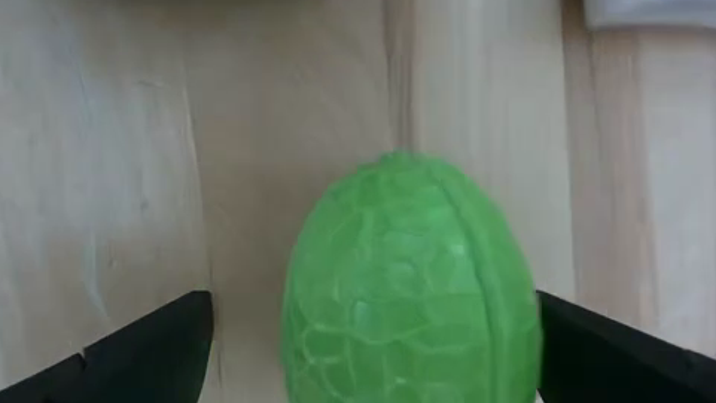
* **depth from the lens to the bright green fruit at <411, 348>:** 7.6 cm
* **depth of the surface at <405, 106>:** 11.8 cm
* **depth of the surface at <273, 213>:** 11.1 cm
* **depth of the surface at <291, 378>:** 8.5 cm
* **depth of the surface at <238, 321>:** 10.9 cm
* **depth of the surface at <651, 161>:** 13.5 cm
